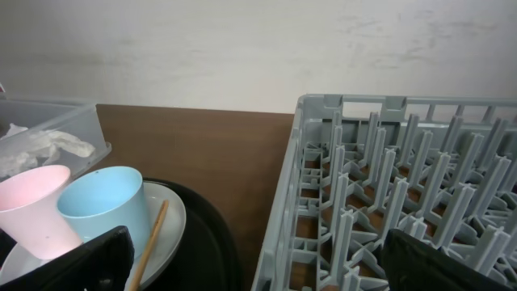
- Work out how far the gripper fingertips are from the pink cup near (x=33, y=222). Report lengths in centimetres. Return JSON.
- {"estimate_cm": 26.6}
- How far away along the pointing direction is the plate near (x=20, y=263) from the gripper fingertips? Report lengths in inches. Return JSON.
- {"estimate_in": 4.8}
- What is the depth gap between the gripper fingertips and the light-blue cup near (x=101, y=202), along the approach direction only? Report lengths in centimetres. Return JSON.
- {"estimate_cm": 15.5}
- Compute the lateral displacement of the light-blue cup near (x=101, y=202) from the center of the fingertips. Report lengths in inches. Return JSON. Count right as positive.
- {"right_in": -6.6}
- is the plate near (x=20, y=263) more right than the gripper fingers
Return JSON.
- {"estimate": false}
